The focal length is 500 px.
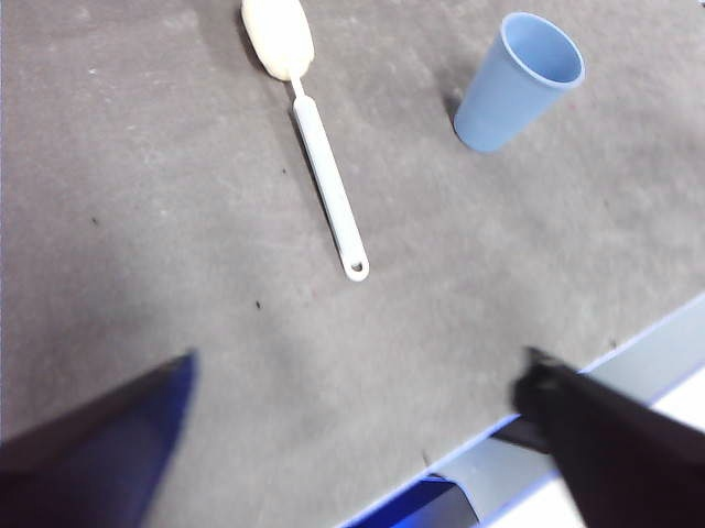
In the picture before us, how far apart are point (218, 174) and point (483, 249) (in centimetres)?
23.3

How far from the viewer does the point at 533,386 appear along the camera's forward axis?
0.128 metres

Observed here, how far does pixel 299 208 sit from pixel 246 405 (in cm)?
15.8

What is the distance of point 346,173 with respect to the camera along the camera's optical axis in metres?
0.429

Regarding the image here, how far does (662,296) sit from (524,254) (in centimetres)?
16.1

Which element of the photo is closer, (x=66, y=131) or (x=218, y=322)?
(x=218, y=322)

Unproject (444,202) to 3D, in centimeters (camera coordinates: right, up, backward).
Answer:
(7.6, 5.6, -45.3)

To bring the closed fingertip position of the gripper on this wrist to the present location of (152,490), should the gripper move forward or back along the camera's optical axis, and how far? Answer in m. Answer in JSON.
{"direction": "back", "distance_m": 0.021}

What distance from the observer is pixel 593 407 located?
10.1cm

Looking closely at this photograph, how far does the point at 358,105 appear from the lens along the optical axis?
18.52 inches

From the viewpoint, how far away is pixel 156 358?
0.313 metres

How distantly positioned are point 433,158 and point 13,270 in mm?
342

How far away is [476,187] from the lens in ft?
1.563

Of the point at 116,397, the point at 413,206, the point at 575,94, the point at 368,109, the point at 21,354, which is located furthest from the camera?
the point at 575,94

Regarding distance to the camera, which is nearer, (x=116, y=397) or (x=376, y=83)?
(x=116, y=397)

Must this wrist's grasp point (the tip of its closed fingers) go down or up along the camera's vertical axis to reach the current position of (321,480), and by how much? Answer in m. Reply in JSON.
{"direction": "down", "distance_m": 0.109}

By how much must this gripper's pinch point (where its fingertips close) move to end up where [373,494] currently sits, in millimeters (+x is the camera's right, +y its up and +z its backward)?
(8, -121, -189)

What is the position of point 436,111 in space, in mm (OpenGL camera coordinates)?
(76, 154, -504)

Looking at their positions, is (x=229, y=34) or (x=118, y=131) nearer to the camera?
(x=118, y=131)

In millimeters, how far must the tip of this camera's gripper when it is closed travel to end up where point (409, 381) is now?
242

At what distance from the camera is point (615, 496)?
0.096 meters

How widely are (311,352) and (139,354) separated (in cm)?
10.9

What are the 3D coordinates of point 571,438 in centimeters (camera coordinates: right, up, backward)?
(4.6, -3.8, -11.1)

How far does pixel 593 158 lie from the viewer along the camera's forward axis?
558 mm

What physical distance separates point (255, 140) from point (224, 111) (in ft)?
0.117

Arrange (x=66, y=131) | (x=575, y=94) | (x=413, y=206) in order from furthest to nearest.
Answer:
(x=575, y=94), (x=413, y=206), (x=66, y=131)

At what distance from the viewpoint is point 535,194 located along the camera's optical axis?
1.646ft
